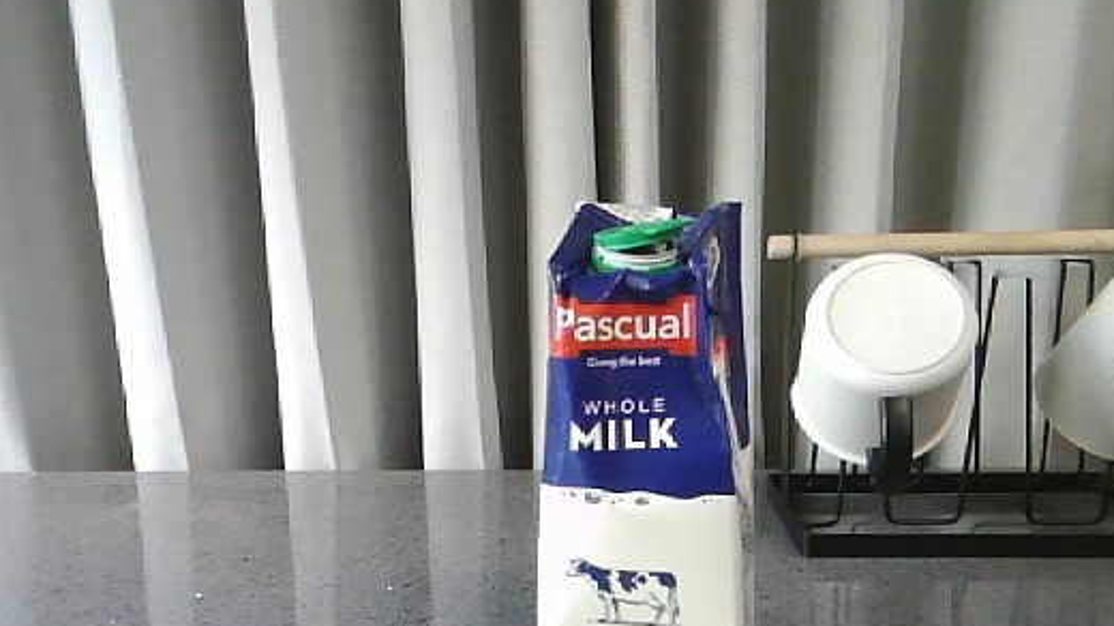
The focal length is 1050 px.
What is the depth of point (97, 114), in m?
0.737
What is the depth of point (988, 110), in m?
0.720
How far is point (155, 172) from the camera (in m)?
0.745
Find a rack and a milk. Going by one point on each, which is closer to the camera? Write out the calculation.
Rack: pixel (999, 504), depth ≈ 67.5 cm
Milk: pixel (652, 485), depth ≈ 35.0 cm
Comparison: 35.0 < 67.5
Closer: milk
